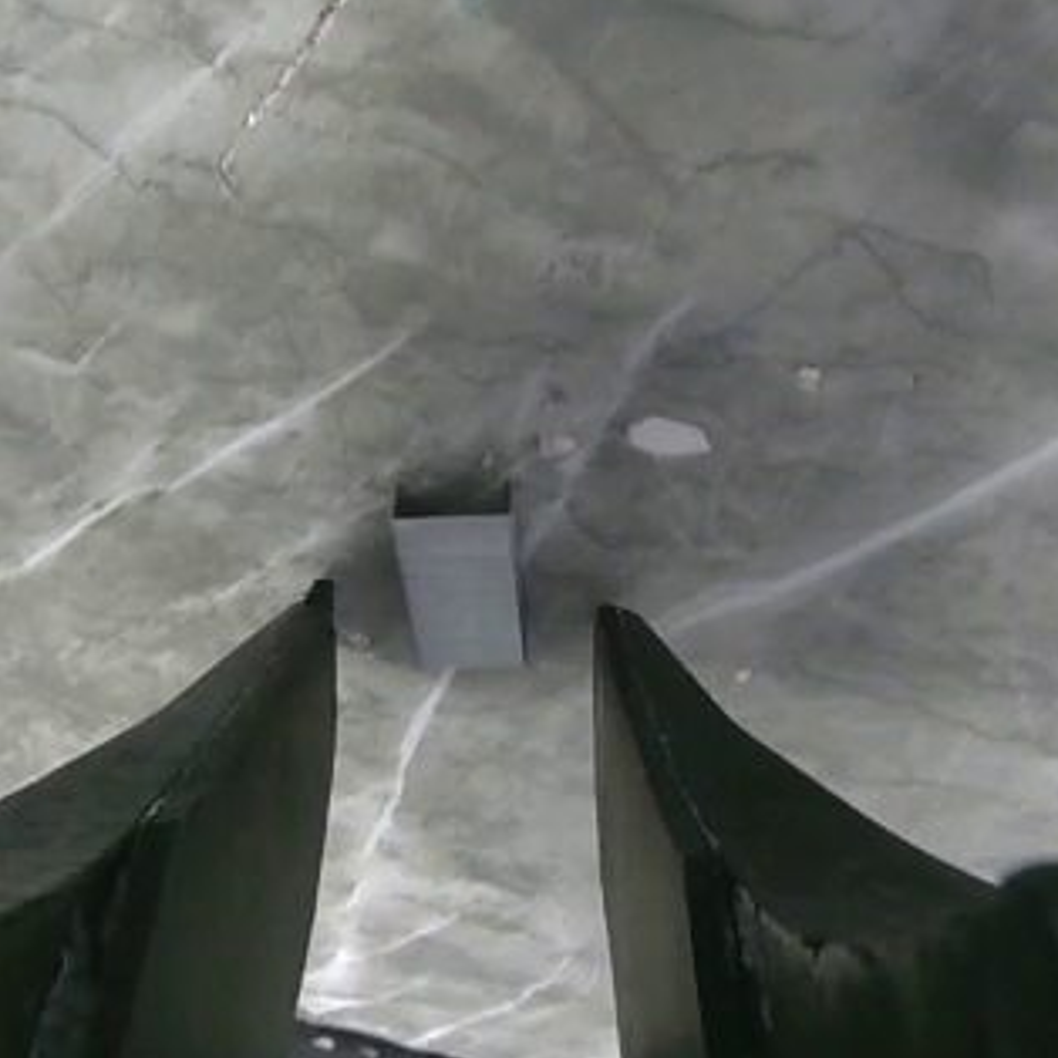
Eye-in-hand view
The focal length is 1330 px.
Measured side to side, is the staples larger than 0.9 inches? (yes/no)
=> no
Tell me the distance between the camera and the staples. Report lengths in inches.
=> 5.8 inches
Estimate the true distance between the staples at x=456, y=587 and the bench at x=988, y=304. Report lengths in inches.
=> 2.5 inches
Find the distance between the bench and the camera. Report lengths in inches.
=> 4.8 inches
